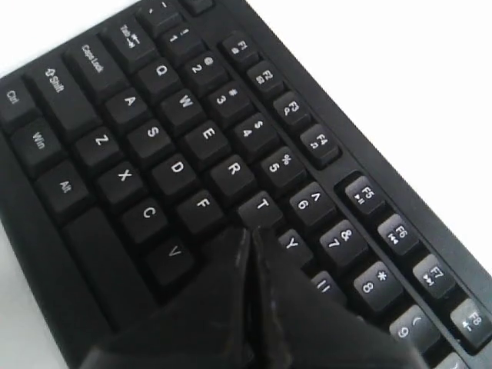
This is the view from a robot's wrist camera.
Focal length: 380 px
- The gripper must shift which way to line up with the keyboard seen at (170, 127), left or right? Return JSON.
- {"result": "left"}
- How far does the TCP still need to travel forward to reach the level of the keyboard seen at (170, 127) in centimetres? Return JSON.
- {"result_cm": 5.6}
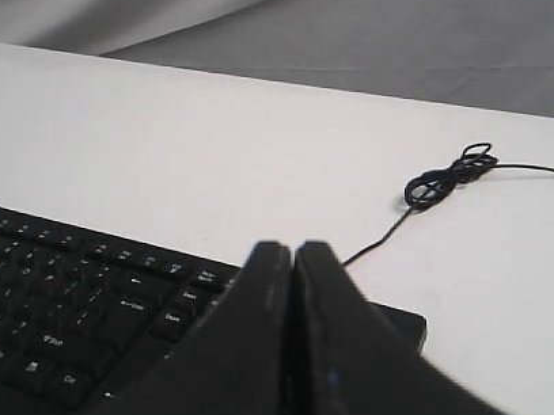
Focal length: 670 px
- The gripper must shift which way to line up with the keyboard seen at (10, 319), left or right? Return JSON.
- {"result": "left"}
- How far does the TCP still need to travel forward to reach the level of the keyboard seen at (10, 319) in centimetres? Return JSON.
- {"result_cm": 23.1}
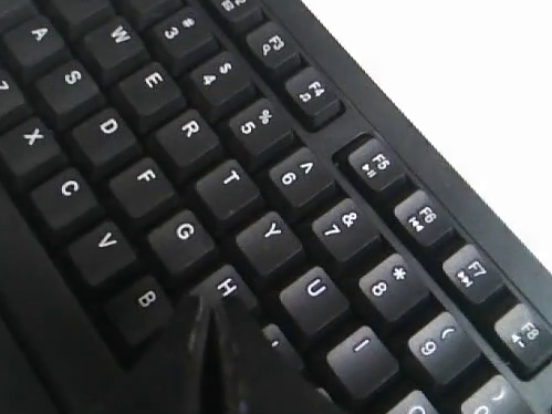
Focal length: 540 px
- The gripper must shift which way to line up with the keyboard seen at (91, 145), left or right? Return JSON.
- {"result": "left"}
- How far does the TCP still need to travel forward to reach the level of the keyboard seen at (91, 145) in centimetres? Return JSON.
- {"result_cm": 4.8}
